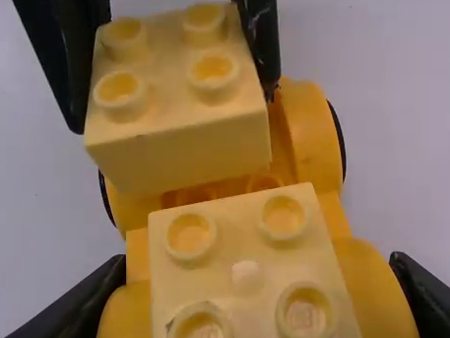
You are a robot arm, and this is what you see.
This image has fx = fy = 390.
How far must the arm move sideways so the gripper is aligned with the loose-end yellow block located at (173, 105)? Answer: The lateral offset of the loose-end yellow block located at (173, 105) from the gripper fingertips is 1.6 centimeters left.
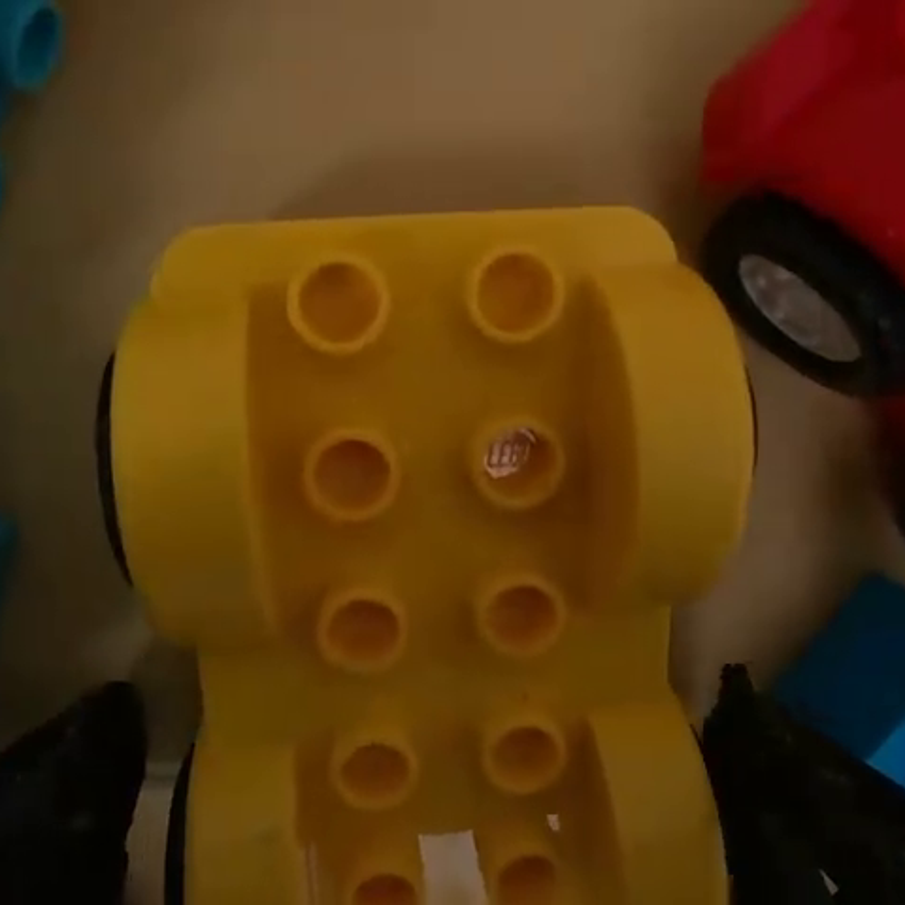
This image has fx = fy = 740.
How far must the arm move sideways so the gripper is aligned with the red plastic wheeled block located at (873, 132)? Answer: The lateral offset of the red plastic wheeled block located at (873, 132) from the gripper fingertips is 4.5 centimeters right.
